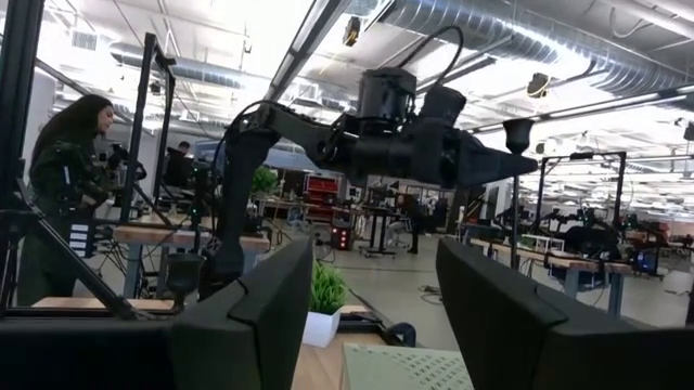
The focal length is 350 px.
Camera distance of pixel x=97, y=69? 170.2in
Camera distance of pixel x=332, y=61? 176.4in
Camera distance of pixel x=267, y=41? 163.2in
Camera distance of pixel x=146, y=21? 154.9in
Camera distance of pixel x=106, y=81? 174.2in
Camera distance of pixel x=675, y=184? 191.1in
